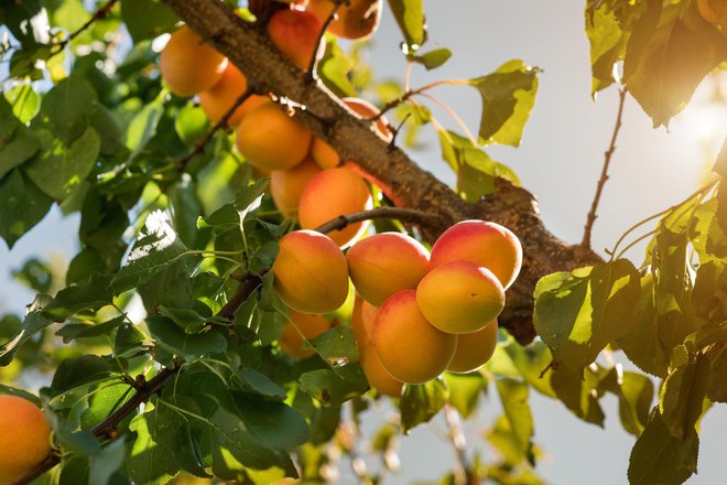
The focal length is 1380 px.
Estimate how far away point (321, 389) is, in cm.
70.1
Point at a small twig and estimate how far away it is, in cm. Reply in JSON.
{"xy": [604, 172], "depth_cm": 79.6}
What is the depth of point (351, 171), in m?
0.844
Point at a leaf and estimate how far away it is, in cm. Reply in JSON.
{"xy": [585, 310], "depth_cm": 68.4}
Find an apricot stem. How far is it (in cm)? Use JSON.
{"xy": [380, 215], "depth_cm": 77.0}
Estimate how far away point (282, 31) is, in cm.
89.9
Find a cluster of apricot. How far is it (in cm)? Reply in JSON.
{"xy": [402, 298], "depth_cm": 67.9}
